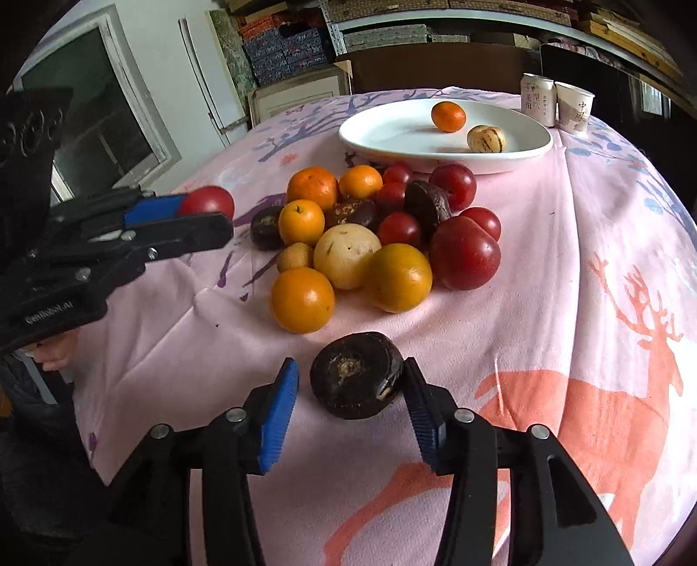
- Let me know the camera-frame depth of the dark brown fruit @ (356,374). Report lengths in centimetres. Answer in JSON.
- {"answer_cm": 10.9}
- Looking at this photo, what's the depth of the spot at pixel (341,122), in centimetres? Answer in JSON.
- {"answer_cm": 40.3}
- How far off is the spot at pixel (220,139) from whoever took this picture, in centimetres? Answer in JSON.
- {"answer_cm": 119.5}
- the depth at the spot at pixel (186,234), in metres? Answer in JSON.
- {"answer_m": 0.097}
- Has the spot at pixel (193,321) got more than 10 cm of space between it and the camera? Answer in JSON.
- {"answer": true}
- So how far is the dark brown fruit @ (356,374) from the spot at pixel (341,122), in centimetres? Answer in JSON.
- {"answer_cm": 45.1}
